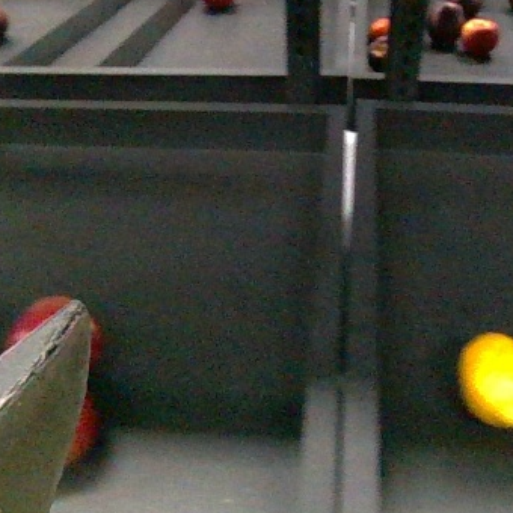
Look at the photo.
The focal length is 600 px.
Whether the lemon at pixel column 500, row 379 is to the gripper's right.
yes
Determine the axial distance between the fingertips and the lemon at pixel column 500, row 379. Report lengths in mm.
270 mm
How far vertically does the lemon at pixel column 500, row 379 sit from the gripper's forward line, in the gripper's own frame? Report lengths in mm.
305 mm down
